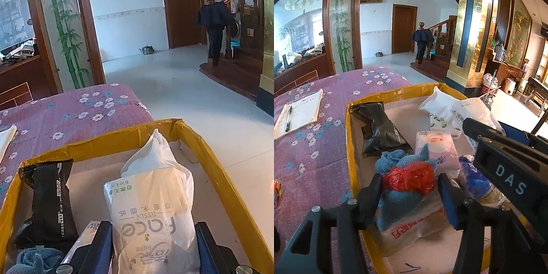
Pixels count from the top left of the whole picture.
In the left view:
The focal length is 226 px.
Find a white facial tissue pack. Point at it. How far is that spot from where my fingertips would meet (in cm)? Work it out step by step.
Where the fingertips would meet: at (152, 230), depth ≈ 12.9 cm
White facial tissue pack: at (154, 216), depth ≈ 11.4 cm
Forward = object depth - fingertip depth = 11.4 - 12.9 = -1.5 cm
Right of the fingertips ≈ 0.1 cm
Down from the fingertips ≈ -1.2 cm
Total distance = sqrt(forward^2 + right^2 + down^2) = sqrt((-1.5)^2 + 0.1^2 + (-1.2)^2) = 1.9 cm
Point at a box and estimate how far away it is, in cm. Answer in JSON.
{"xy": [227, 179], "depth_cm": 18.5}
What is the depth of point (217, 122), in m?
1.816
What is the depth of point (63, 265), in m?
0.080
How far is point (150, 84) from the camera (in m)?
2.669
